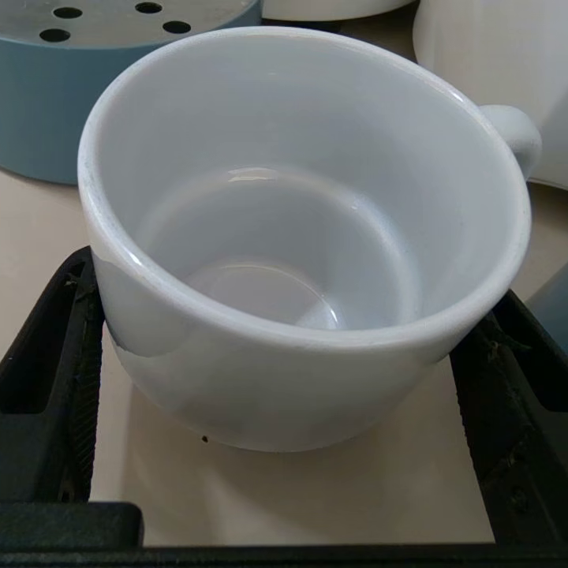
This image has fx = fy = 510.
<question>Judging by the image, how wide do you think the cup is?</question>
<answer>6.5 cm.</answer>
